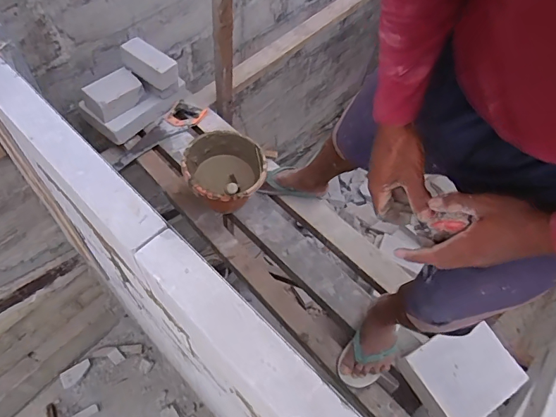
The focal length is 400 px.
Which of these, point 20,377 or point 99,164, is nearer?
point 99,164

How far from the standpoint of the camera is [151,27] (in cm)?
152.9

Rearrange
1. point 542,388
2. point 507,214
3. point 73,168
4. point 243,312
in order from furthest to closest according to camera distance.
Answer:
point 542,388 → point 73,168 → point 243,312 → point 507,214

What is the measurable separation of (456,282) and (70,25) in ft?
4.42

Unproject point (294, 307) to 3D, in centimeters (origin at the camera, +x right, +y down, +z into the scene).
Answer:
(4.7, 28.9, 120.7)

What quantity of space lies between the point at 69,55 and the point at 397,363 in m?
1.41

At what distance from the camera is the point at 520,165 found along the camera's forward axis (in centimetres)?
54.6

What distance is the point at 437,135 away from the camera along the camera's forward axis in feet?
1.98

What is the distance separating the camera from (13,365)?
7.492 feet

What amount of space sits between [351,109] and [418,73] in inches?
15.35

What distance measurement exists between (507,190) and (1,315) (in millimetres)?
2188

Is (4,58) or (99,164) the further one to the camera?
(4,58)

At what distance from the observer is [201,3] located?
1674mm

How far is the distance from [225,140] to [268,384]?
857mm

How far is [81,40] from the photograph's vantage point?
1.33m

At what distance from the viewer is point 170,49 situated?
1688 mm

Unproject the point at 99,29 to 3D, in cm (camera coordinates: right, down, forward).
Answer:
(-62.5, -62.5, 135.5)

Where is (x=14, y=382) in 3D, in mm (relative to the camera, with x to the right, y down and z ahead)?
(-1558, 1023, 2337)

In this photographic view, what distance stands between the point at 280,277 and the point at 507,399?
0.65m

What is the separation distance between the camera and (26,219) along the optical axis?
5.373 feet

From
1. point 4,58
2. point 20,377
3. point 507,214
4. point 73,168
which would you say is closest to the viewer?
point 507,214

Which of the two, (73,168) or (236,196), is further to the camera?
(236,196)

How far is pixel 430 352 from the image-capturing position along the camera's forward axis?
3.591 feet
